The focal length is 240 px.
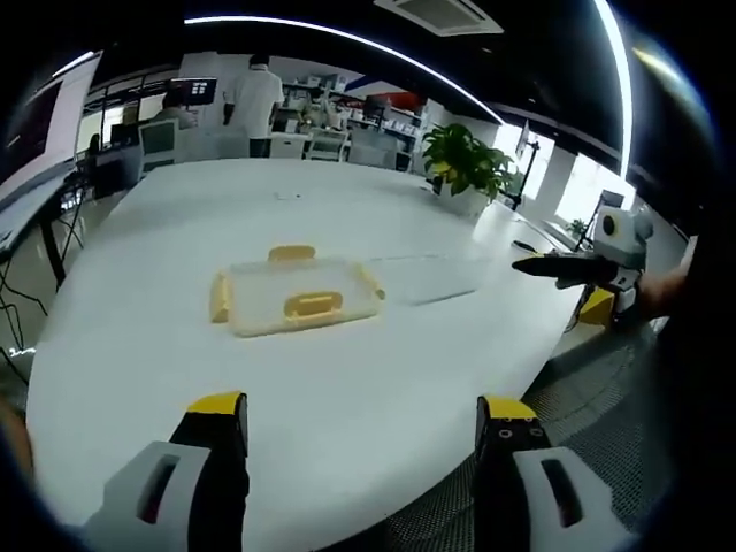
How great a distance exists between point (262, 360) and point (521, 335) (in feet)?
1.192

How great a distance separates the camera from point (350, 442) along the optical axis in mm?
160

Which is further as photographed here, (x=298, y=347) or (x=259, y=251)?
(x=259, y=251)

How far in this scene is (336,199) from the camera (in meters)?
0.604

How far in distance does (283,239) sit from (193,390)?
0.276m

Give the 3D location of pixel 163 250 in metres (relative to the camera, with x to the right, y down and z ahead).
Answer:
(-0.306, -0.054, 0.278)

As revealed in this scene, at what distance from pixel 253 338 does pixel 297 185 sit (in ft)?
1.814

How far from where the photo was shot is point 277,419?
160 millimetres

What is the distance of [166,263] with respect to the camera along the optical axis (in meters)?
0.258

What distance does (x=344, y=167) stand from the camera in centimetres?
105.2

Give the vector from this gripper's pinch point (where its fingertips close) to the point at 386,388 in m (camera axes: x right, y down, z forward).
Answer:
(0.024, 0.044, 0.085)

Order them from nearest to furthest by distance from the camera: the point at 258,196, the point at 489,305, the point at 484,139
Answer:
the point at 489,305 → the point at 258,196 → the point at 484,139

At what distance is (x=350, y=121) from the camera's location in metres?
4.489

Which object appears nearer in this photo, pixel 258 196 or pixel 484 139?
pixel 258 196

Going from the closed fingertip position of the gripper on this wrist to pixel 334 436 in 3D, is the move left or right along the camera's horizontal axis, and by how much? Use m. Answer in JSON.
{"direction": "left", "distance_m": 0.020}

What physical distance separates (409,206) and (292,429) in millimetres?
693

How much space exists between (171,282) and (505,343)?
45.4cm

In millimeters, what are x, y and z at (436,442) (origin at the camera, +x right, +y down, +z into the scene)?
(63, 135, 171)

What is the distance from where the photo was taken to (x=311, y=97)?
425.9cm

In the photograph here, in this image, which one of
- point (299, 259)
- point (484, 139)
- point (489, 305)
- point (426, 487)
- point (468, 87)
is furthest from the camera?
point (484, 139)

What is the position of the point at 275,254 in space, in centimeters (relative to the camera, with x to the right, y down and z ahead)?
(-10.9, -3.8, 28.6)

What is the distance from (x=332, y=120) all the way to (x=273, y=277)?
5.300 metres

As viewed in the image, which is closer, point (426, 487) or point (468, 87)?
point (426, 487)

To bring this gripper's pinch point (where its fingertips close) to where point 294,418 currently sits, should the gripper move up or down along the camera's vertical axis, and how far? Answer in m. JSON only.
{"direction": "down", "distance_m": 0.053}

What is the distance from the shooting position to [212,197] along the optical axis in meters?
0.468

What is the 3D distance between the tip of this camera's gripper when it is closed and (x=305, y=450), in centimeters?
8.4

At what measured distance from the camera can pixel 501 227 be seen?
91.4cm
